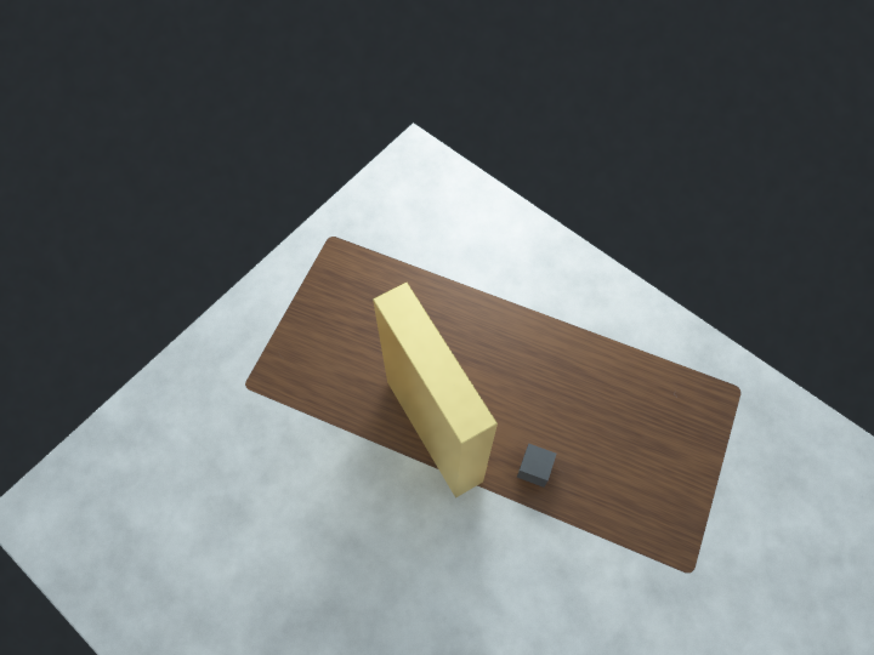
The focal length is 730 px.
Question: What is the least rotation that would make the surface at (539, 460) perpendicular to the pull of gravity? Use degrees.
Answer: 0

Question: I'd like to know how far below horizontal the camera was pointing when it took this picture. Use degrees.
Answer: 65

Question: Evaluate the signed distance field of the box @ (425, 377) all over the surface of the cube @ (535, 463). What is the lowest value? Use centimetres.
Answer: 4

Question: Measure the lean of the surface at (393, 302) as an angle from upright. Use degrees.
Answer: 90

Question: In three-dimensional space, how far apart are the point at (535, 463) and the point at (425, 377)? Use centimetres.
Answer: 22

